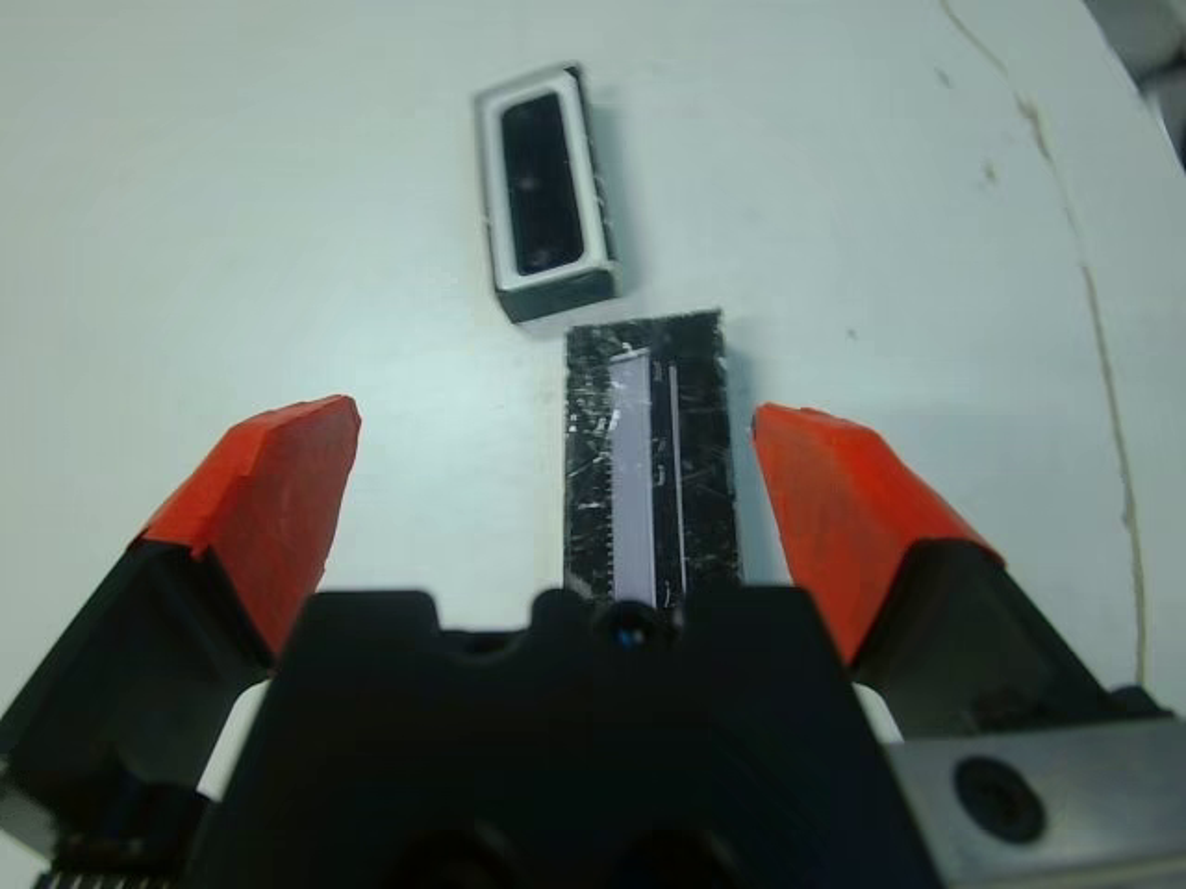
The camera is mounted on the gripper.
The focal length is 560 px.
Operator: Can the hand, opened 90 mm, get around the box? Yes or no?
Robot: Yes
Operator: Which is closest to the camera between the lid and the box?
Robot: The lid
